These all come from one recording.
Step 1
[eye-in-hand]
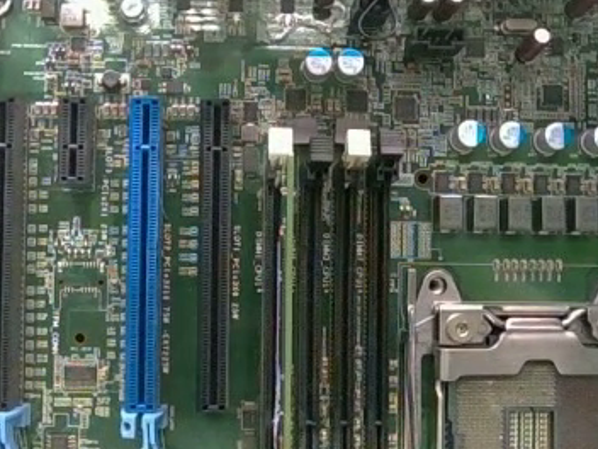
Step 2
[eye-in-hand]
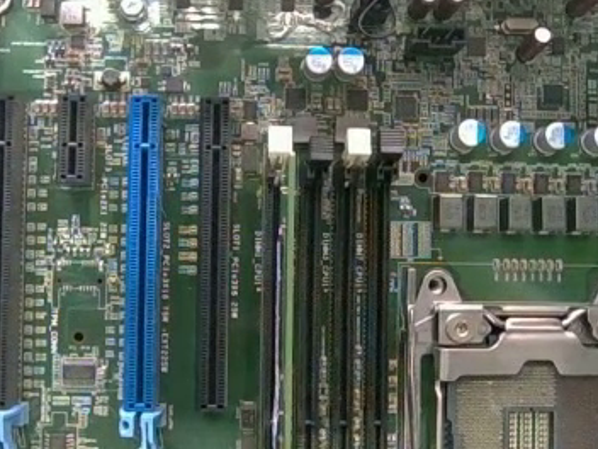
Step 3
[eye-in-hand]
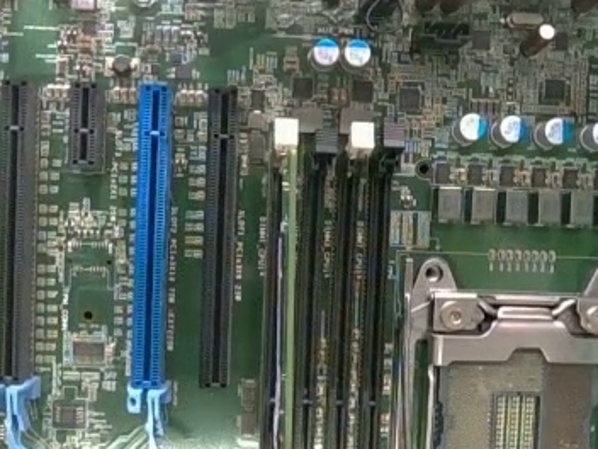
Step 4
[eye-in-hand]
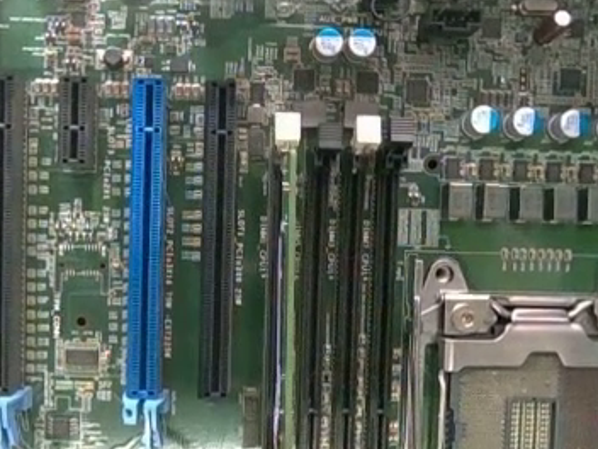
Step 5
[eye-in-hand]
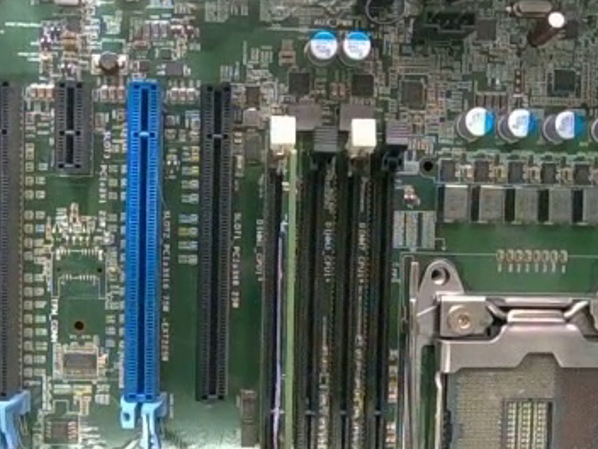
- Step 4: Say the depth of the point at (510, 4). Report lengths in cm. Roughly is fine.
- 21 cm.
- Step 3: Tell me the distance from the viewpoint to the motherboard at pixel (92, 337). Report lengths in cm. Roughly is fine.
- 20 cm.
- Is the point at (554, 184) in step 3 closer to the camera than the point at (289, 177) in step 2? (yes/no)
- No.
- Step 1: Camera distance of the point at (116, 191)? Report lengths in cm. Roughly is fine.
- 20 cm.
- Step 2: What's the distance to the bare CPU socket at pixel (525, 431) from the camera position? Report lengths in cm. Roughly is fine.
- 20 cm.
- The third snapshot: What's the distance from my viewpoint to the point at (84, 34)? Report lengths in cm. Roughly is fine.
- 21 cm.
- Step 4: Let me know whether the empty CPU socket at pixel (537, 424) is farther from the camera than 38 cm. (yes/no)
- No.
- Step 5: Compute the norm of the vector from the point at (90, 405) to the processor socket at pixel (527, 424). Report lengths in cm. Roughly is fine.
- 13 cm.
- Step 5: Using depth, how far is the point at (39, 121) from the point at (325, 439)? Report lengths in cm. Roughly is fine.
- 13 cm.
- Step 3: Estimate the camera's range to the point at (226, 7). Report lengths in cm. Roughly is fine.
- 21 cm.
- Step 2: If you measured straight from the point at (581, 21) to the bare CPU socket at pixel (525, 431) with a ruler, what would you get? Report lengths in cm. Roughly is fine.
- 13 cm.
